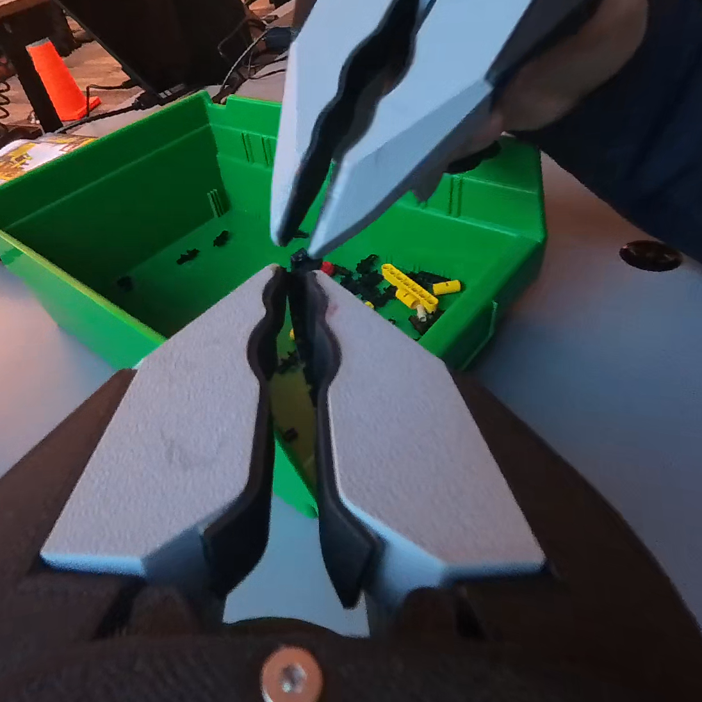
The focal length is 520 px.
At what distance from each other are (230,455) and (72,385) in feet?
0.965

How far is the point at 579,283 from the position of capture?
35.1cm

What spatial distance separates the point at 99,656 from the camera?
51 millimetres

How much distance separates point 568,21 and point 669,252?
10.43 inches

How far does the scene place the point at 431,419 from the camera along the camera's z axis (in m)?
0.088

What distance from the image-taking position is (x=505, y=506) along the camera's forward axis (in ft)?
0.247

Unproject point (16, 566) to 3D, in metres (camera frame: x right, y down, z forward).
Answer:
(-0.042, 0.026, 0.061)

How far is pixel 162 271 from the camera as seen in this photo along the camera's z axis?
40.3cm

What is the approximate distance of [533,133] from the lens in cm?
27.4

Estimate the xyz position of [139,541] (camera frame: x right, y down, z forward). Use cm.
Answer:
(-2.8, 2.4, 6.5)

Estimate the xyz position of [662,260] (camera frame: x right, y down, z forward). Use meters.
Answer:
(0.198, -0.061, 0.357)

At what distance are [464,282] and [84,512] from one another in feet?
1.017

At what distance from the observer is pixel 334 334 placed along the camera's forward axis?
0.105 m

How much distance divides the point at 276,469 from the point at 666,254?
29.8cm

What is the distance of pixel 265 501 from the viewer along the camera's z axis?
8.0 cm

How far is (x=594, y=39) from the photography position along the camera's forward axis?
20.8cm
